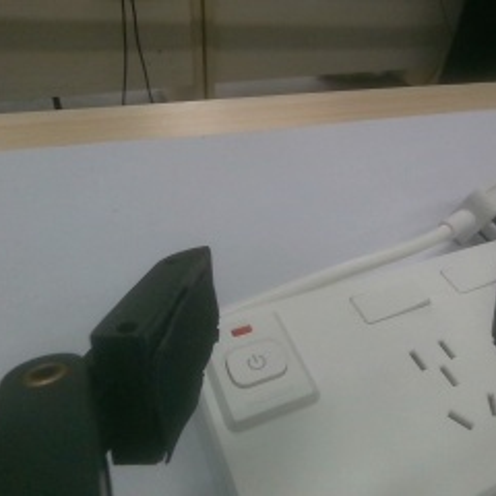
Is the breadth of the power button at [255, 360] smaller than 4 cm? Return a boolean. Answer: true
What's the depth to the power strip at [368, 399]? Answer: roughly 14.0 cm
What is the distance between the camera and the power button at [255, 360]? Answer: roughly 14.3 cm
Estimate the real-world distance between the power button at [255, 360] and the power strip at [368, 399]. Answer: roughly 3.8 cm
